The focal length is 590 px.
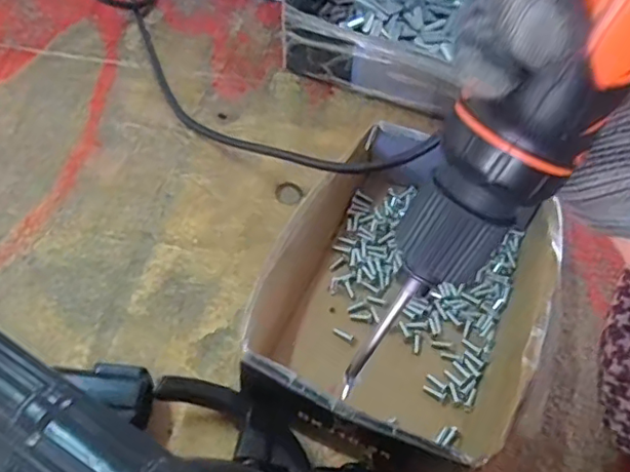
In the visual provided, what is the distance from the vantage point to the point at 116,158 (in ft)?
1.444

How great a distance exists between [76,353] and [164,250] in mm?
85

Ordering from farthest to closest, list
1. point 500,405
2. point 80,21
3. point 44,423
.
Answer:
point 80,21, point 500,405, point 44,423

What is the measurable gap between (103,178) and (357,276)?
0.652 feet

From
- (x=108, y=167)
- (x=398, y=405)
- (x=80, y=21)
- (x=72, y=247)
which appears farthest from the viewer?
(x=80, y=21)

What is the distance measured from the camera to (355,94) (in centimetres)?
49.4

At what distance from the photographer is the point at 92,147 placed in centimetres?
44.6

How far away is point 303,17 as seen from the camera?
45.7cm

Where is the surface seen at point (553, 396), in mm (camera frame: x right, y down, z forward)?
(138, 93, 342)

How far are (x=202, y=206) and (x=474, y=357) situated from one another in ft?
0.677

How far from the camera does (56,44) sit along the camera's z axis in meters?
0.519

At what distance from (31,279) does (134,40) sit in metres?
0.255

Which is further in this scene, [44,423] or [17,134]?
[17,134]

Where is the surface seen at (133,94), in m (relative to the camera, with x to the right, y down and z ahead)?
(-0.147, -0.115, 0.483)

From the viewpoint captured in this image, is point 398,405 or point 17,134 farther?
point 17,134

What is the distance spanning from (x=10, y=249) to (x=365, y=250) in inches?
9.12

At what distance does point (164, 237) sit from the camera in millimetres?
398

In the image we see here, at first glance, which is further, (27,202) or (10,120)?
(10,120)

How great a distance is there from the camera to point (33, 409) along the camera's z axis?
21.4cm

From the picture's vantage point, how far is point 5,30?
530mm

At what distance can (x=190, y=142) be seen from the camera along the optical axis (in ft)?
1.483

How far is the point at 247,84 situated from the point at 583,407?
0.345 metres

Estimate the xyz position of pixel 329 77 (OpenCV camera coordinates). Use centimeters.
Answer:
(1.2, -13.2, 49.4)
